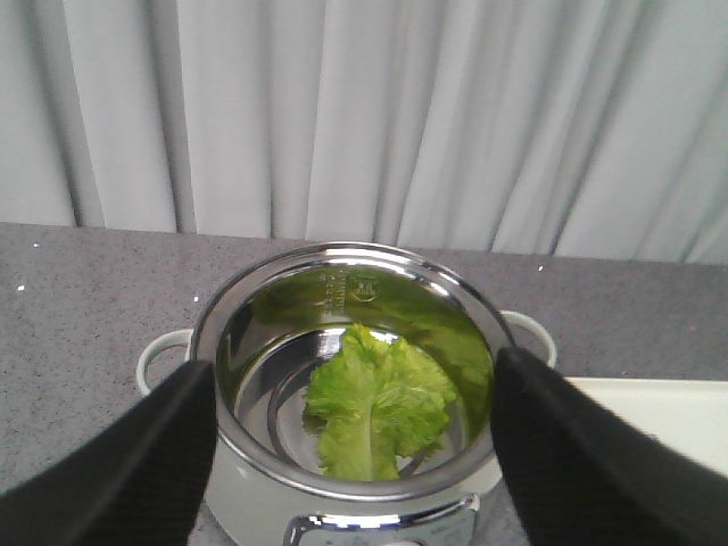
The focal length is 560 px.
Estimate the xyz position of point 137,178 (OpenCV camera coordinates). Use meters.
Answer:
(-0.257, -0.085, 0.678)

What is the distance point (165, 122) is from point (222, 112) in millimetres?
76

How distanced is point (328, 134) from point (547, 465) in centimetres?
57.5

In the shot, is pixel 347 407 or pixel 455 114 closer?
pixel 347 407

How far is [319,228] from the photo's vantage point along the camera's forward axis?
2.382ft

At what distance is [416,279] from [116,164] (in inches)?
15.69

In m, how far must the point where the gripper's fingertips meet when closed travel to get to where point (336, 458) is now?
0.291

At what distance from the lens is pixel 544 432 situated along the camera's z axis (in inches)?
3.66

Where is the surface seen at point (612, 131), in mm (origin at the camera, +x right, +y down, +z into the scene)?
(302, -137, 657)

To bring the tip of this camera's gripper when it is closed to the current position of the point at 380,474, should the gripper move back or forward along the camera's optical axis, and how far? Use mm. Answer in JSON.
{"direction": "forward", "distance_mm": 262}

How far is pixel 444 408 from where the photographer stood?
43.6 centimetres

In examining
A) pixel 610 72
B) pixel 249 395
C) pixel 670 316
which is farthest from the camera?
pixel 670 316

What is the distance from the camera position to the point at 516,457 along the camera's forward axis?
0.344 feet

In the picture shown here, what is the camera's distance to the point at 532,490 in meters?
0.098

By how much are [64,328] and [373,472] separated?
37.5 centimetres

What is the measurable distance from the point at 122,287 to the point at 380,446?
0.378 metres

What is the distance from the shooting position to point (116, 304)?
0.616 meters

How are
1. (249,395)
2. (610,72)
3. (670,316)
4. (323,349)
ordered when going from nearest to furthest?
(249,395) < (323,349) < (610,72) < (670,316)

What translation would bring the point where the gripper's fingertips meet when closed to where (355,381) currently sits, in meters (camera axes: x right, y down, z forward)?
(0.003, 0.076, 0.329)

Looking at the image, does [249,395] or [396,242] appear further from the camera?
[396,242]

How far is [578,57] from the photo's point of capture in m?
0.588

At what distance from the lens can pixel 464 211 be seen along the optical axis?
73.7 cm

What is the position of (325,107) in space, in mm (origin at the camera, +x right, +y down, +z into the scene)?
(-28, -155, 616)

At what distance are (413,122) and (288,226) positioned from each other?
0.211m

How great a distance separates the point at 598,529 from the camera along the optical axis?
0.074 metres

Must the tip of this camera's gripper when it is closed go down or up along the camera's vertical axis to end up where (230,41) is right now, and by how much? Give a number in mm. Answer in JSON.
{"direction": "up", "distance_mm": 247}

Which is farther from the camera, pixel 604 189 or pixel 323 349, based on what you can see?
pixel 604 189
